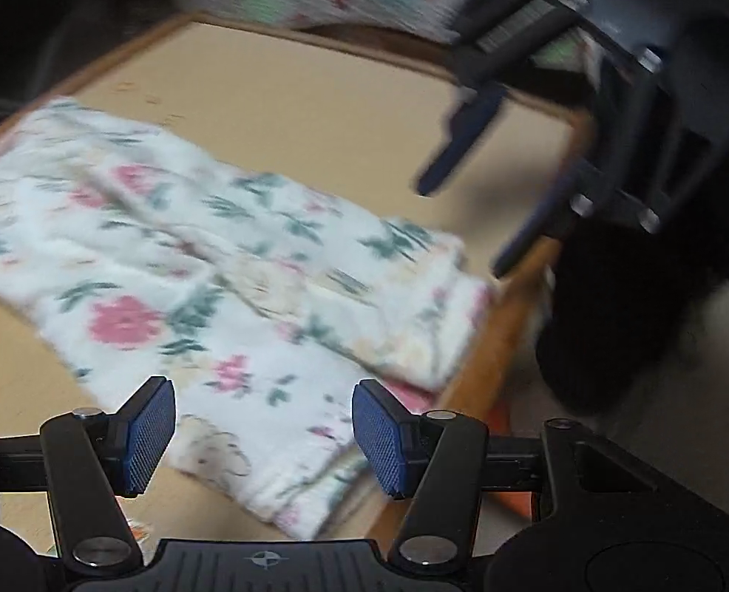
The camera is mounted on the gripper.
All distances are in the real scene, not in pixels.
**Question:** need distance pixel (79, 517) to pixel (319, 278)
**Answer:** 17.6 centimetres

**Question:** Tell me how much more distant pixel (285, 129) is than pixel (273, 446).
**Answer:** 16.0 centimetres

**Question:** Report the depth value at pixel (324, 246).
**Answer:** 25.8 centimetres

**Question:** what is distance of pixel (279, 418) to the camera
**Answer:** 19.4 centimetres

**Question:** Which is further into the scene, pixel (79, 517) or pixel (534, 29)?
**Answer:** pixel (534, 29)

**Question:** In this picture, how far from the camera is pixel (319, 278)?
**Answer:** 23.5 centimetres

